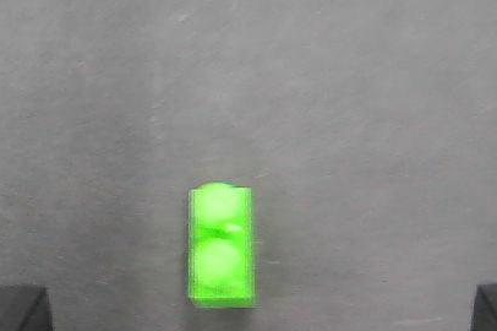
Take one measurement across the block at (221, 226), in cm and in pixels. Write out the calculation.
Physical size ≈ 7.0 cm
Opposite edges: (221, 182), (221, 307)
Size in the image = 307 − 182 = 125 px
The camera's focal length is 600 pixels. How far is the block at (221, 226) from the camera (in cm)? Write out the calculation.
Depth = focal length × physical size ÷ size in the image = 600 × 7.0 ÷ 125 = 33.6 cm
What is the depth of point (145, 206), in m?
0.38
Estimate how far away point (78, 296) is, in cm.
36.2
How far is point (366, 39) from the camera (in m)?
0.43
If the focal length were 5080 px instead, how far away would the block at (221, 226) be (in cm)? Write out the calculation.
Depth = focal length × physical size ÷ size in the image = 5080 × 7.0 ÷ 125 = 284.5 cm
